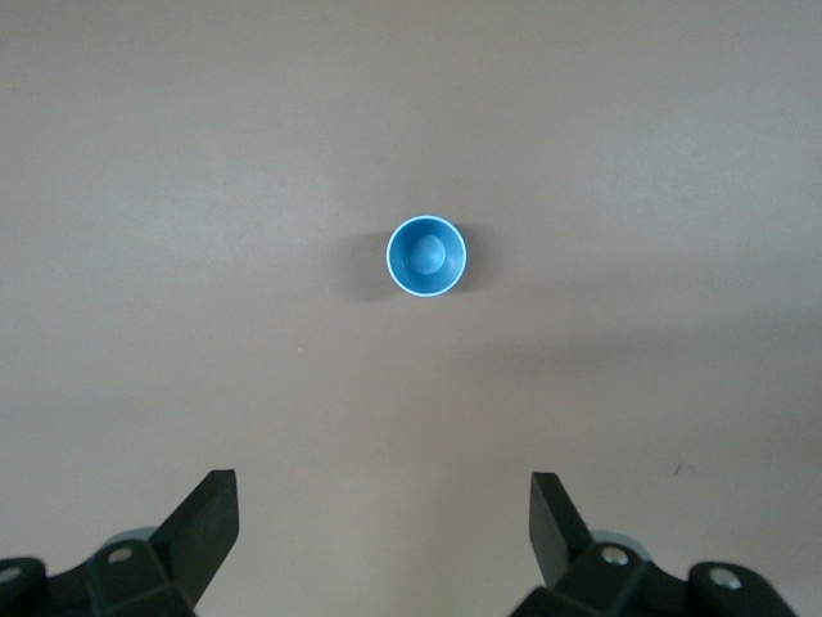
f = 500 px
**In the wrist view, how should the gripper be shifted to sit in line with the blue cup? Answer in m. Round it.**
right by 0.02, up by 0.09

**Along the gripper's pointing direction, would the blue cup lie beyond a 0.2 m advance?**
yes

